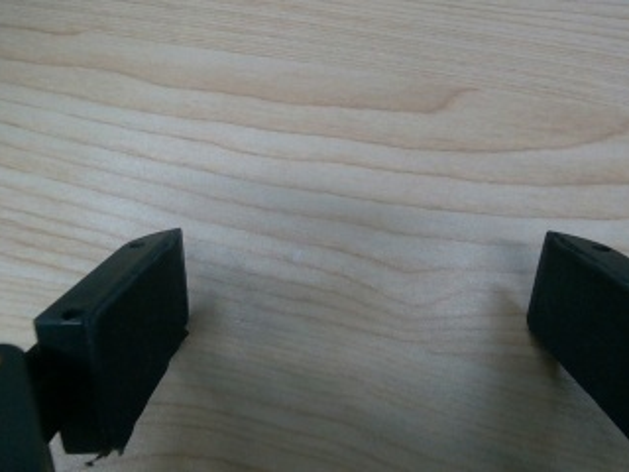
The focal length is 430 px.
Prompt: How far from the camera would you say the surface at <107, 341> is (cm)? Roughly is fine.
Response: about 6 centimeters

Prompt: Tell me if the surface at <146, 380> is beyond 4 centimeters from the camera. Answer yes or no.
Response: yes

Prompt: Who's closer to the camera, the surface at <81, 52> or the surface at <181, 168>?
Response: the surface at <181, 168>

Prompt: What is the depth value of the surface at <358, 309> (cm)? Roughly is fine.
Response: about 10 centimeters

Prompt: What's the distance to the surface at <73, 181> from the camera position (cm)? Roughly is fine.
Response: about 12 centimeters

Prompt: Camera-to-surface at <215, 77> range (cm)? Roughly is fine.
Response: about 14 centimeters

